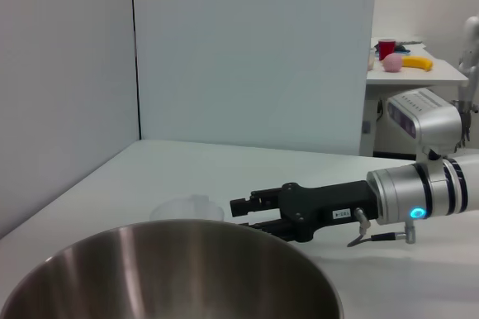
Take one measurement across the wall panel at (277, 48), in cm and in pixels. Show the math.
True span ~ 38.8 cm
Edges: (137, 48), (368, 48)
Apparent span = 368 - 137 = 231 px
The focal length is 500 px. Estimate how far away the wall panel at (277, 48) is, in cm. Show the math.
Depth = focal length * true span / apparent span = 500 * 38.8 / 231 = 84.0 cm
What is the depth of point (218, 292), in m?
0.411
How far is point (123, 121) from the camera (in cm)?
87.2
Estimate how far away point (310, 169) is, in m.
0.786
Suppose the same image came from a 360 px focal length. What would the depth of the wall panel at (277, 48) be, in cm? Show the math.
Depth = focal length * true span / apparent span = 360 * 38.8 / 231 = 60.5 cm
